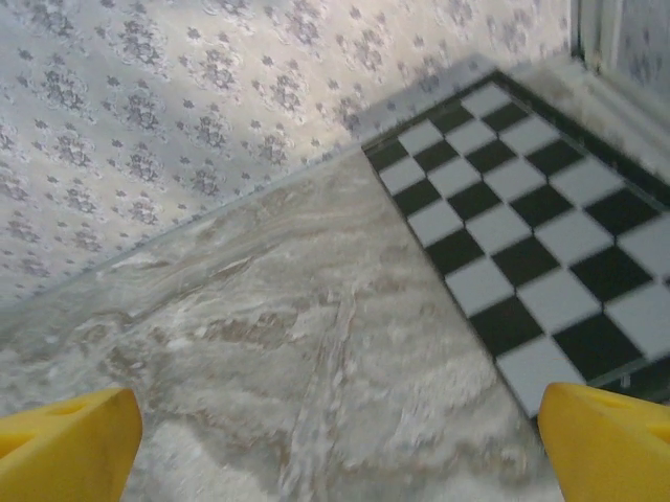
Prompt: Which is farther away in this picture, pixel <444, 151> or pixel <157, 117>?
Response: Looking at pixel <444, 151> and pixel <157, 117>, the one further back is pixel <157, 117>.

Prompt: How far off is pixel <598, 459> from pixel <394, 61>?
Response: The 3D distance between pixel <394, 61> and pixel <598, 459> comes to 47.1 cm.

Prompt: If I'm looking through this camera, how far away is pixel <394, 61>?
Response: The camera is separated from pixel <394, 61> by 46.9 cm.

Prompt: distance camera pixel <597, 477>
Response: The range from the camera to pixel <597, 477> is 7.5 cm.

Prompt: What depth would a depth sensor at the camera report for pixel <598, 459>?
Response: The range from the camera to pixel <598, 459> is 7.5 cm.

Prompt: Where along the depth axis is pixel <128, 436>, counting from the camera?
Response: As far as I can tell, pixel <128, 436> is 9.0 cm from the camera.

